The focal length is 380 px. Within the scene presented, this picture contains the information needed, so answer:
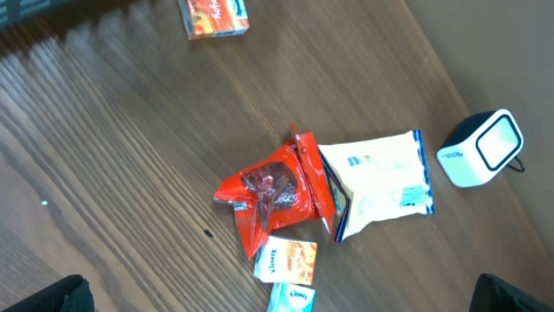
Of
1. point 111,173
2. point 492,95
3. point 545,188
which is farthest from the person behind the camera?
point 545,188

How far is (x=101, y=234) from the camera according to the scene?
0.380 meters

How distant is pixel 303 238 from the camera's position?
499mm

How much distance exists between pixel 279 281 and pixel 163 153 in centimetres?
19.9

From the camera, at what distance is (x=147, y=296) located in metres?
0.395

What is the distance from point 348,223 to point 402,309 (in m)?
0.203

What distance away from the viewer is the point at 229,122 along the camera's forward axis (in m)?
0.465

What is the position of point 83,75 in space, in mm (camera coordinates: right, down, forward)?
(-197, -82, 389)

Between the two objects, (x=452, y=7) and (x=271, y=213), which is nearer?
(x=271, y=213)

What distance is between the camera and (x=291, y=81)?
518 mm

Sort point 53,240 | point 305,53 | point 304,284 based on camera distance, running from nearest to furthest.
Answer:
1. point 53,240
2. point 304,284
3. point 305,53

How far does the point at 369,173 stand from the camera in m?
0.510

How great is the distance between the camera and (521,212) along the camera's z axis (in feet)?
2.541

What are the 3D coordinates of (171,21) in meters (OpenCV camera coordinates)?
(-0.122, -0.155, 0.442)

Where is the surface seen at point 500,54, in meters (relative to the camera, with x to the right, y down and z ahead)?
(0.378, -0.172, 0.634)

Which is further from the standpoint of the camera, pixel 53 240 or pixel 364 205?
pixel 364 205

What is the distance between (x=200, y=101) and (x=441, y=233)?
459 millimetres

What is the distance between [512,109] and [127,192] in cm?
65.9

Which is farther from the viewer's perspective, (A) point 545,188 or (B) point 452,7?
(A) point 545,188

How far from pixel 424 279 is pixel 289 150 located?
1.088ft

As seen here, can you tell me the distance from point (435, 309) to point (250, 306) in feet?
1.115

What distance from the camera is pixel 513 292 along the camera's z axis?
7.8cm

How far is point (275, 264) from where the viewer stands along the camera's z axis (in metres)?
0.439
